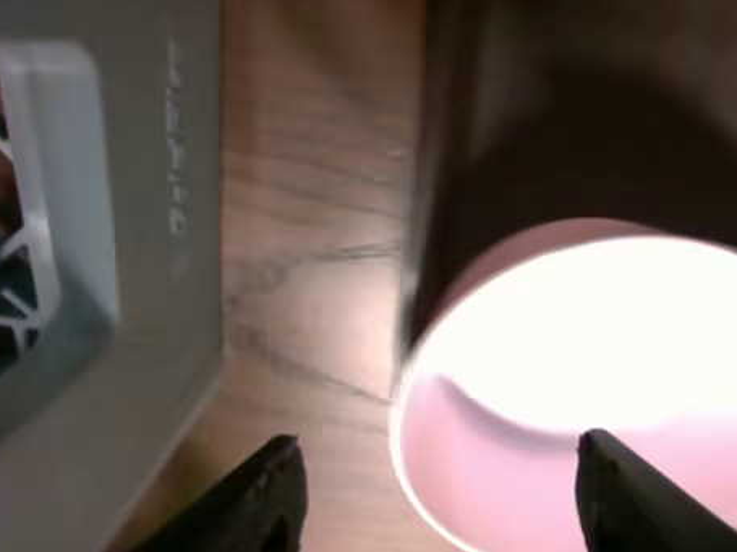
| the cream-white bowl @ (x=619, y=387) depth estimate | 18 cm |
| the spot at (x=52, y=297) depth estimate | 11 cm |
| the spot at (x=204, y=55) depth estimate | 14 cm |
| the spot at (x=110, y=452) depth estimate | 14 cm |
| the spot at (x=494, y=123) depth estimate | 15 cm |
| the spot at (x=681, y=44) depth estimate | 14 cm |
